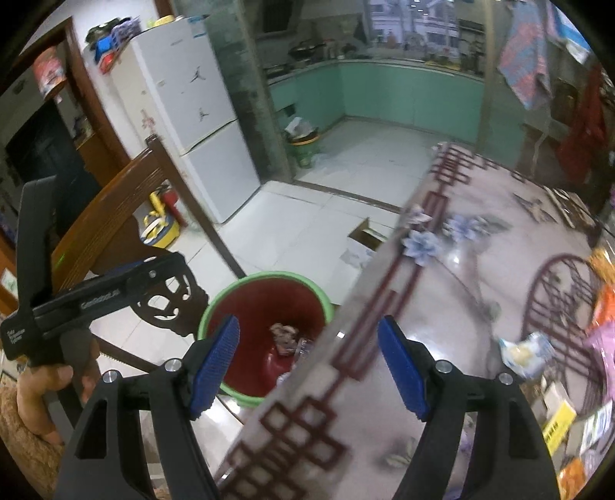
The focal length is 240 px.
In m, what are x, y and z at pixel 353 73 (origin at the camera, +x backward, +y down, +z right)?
(-1.917, -1.979, 0.483)

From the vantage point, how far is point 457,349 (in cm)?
22.9

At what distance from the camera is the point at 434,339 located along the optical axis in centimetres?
24.4

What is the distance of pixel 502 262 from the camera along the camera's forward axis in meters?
0.28

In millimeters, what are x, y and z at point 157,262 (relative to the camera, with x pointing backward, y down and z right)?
(-152, 3, -113)

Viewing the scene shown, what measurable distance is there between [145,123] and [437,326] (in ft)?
5.58

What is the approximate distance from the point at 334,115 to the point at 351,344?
8.670 ft

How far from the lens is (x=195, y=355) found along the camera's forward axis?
8.0cm

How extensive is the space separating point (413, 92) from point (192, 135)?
2062 millimetres

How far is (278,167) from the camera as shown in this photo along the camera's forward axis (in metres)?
1.75

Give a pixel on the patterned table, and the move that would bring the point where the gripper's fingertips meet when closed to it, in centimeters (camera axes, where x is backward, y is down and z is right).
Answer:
[461,308], offset (-12.8, 2.8, 20.0)

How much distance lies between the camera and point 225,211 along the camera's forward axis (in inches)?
63.46

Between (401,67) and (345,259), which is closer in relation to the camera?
(345,259)

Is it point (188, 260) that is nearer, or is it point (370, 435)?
point (370, 435)

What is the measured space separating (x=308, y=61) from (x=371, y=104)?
2.764 ft

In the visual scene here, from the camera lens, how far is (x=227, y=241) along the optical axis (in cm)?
152.6

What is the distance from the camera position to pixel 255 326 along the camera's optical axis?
524 mm

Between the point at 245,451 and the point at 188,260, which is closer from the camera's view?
the point at 245,451
